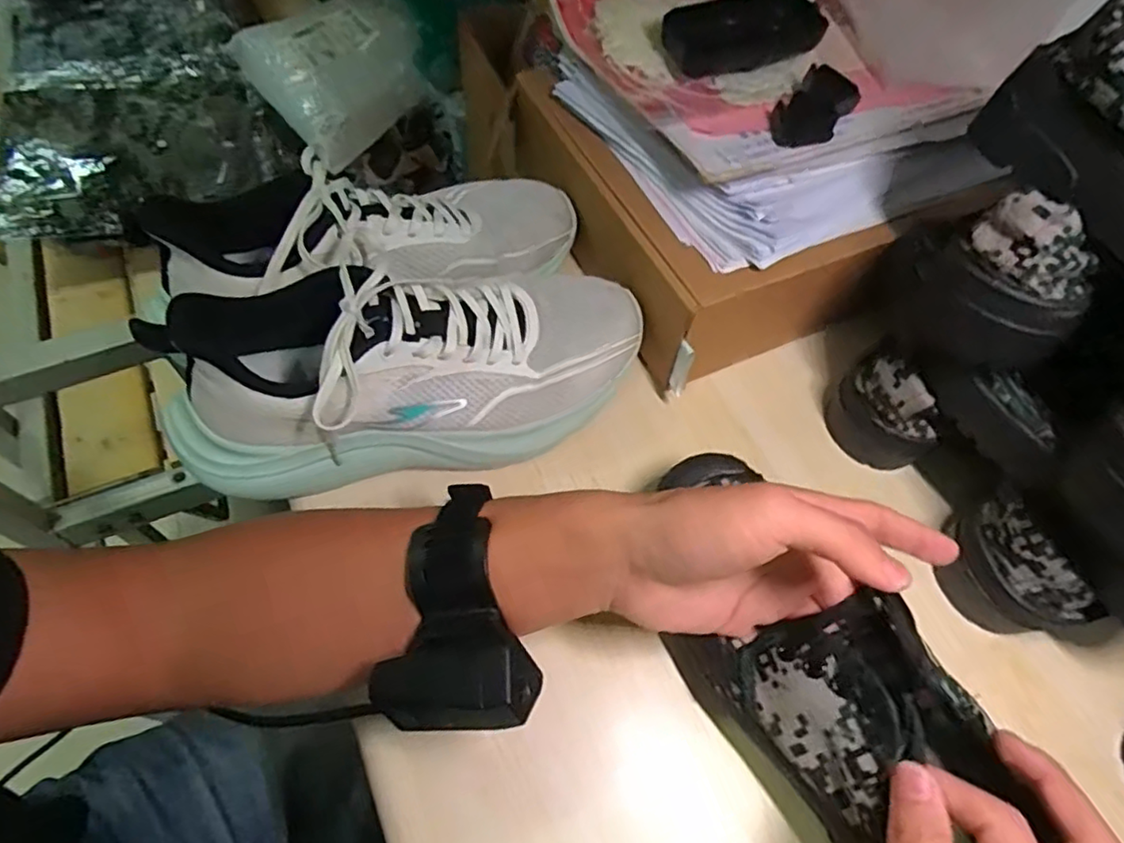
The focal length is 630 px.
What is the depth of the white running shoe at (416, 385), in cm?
36.9
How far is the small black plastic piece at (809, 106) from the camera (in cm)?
41.1
